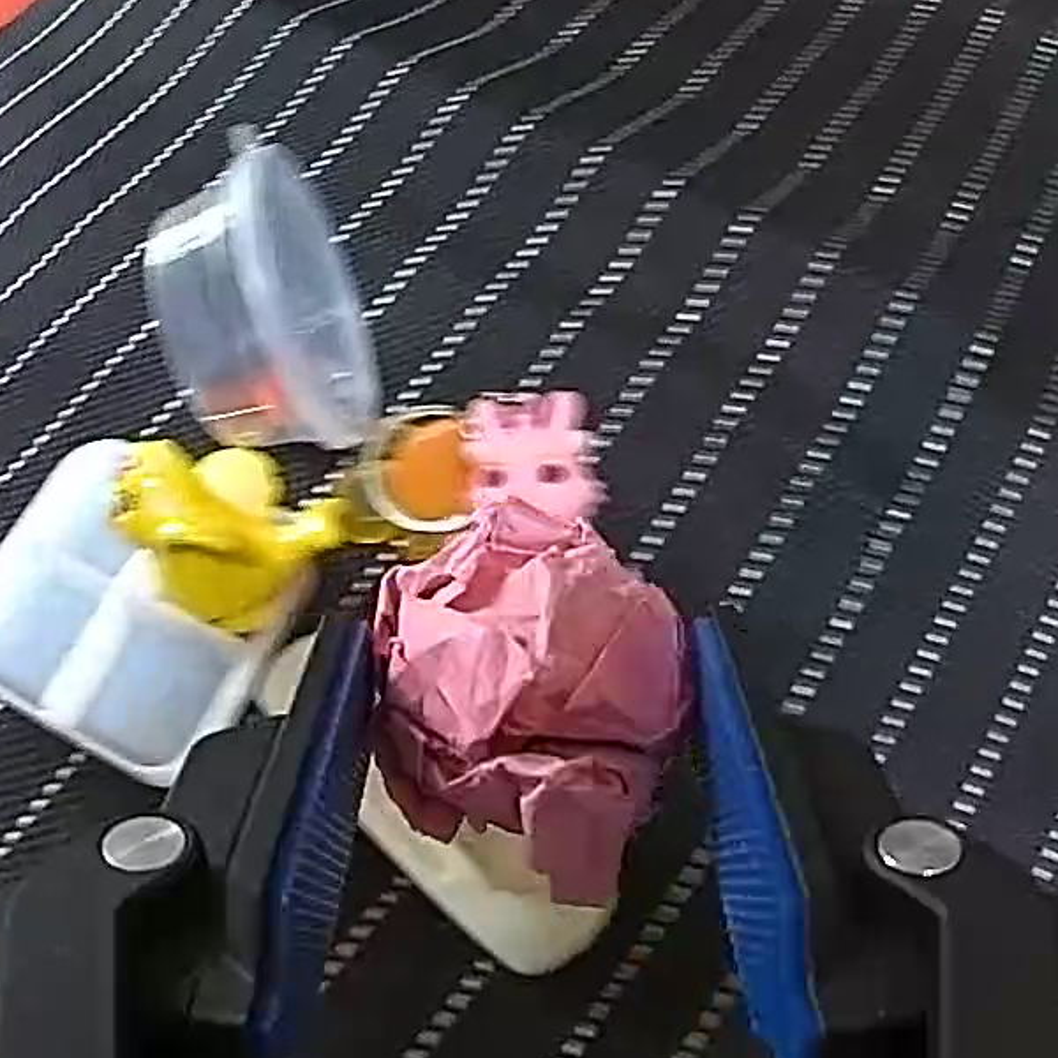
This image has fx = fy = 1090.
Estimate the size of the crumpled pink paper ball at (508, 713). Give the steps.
Real size ≈ 3.7 cm
Edges: (460, 825), (590, 528)
Apparent size = √((590 - 460)² + (825 - 528)²) = 324 px
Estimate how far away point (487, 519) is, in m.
0.126
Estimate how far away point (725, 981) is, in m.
0.161
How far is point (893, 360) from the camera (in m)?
0.226
